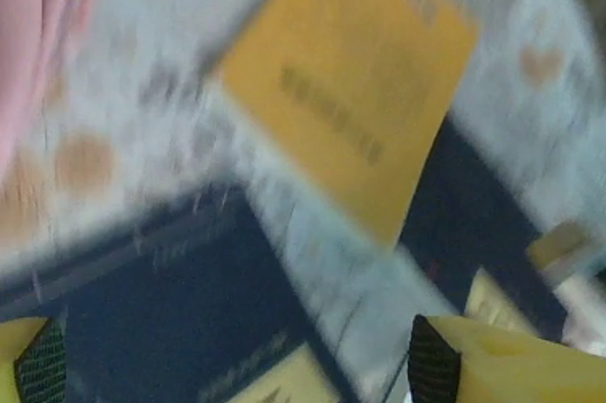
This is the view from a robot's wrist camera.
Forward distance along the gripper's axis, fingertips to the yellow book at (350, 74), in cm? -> roughly 28.4 cm
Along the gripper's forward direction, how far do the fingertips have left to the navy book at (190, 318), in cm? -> roughly 14.1 cm
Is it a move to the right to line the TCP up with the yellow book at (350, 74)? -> yes
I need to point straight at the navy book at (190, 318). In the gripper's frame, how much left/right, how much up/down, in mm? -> left 18 mm; down 129 mm
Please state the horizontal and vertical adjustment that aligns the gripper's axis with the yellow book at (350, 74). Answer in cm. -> right 7.2 cm; down 7.1 cm
